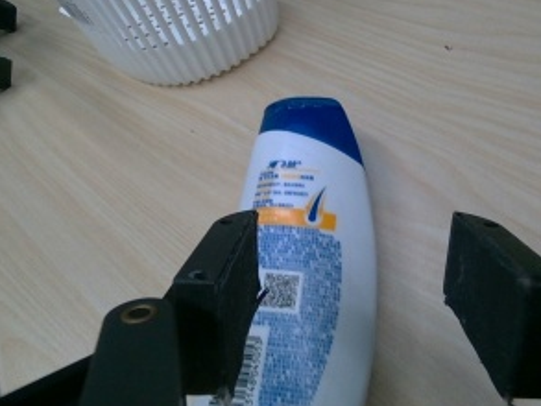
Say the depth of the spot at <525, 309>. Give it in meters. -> 0.064 meters
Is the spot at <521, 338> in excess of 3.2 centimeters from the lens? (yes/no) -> Yes
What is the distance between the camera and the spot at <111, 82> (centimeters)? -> 29.9 centimeters
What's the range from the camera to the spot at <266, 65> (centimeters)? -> 26.5 centimeters
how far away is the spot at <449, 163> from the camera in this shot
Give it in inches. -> 7.5 inches
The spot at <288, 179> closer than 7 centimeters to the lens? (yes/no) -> No
